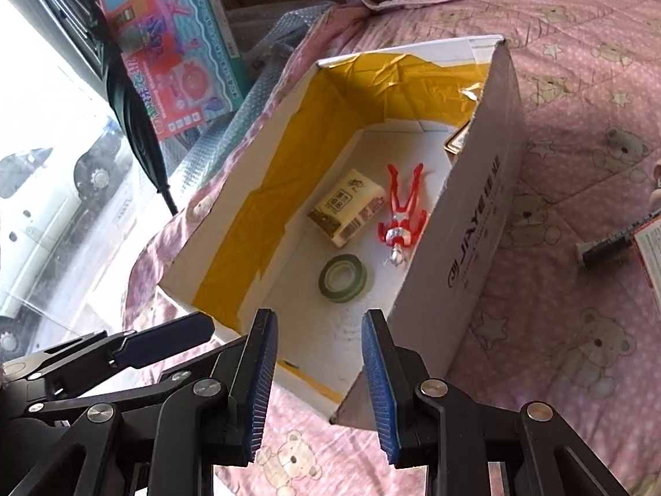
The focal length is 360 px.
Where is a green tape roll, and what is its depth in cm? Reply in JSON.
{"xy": [344, 278], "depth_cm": 34.0}
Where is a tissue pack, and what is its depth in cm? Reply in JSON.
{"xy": [346, 206], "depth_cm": 36.6}
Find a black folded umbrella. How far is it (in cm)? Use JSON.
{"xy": [129, 98], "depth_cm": 64.7}
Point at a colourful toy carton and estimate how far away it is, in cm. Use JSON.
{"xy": [169, 29], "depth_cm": 66.8}
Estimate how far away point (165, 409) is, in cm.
6.8
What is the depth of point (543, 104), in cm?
32.2
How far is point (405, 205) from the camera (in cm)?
35.6
